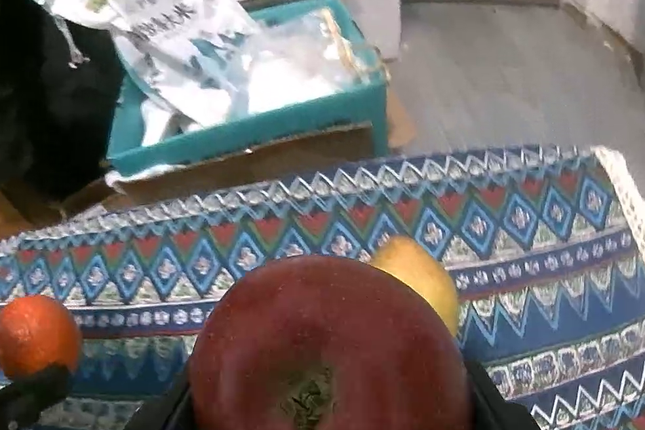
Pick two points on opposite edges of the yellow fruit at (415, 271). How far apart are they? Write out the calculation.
Actual size: about 5.8 cm
Opposite edges: (384, 244), (458, 308)
Apparent size = sqrt((458 - 384)^2 + (308 - 244)^2) = 98 px
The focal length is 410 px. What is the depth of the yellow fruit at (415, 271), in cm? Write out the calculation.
Distance from the camera = focal length * actual size / apparent size = 410 * 5.8 / 98 = 24.3 cm
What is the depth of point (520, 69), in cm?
101.8
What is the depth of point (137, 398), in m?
0.265
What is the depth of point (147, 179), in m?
0.465
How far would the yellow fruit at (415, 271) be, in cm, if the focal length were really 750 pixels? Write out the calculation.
Distance from the camera = focal length * actual size / apparent size = 750 * 5.8 / 98 = 44.4 cm
